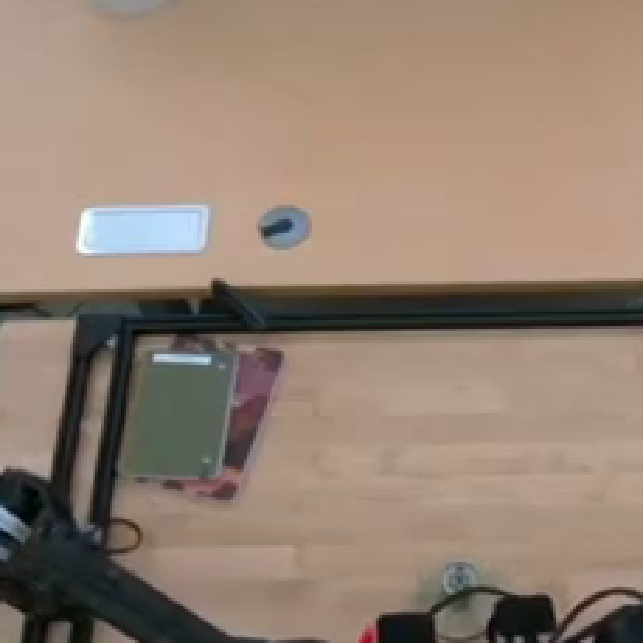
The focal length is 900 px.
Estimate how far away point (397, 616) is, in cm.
81.7
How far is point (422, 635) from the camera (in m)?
0.801
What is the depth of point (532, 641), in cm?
87.6
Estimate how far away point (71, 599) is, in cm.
63.7
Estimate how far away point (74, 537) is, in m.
0.644
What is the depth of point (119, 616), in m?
0.649
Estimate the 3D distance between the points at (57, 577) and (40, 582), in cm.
1.2
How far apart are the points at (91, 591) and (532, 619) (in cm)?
41.7
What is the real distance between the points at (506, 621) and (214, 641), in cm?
30.5
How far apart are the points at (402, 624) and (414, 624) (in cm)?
1.2
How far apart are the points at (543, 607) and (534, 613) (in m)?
0.012
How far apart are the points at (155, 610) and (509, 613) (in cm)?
35.0
